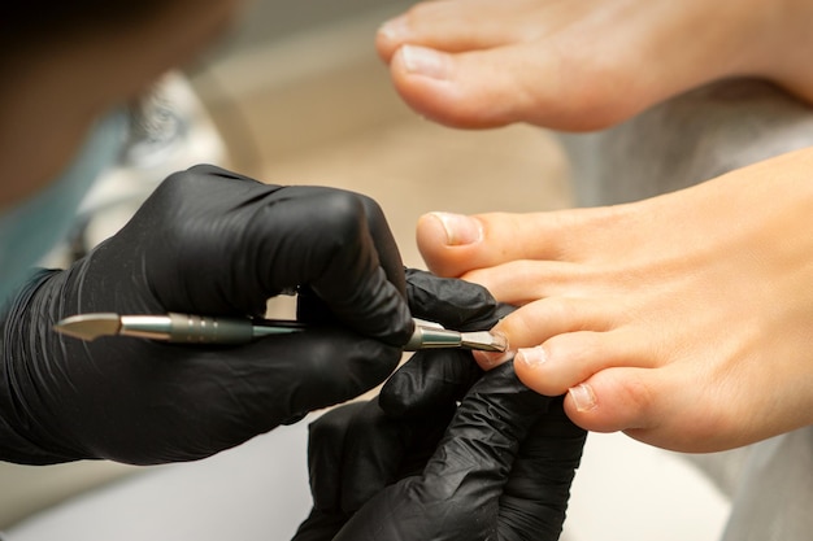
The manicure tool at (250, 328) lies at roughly 44.5 centimetres from the camera.
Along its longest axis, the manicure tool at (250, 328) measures 13.0 centimetres.
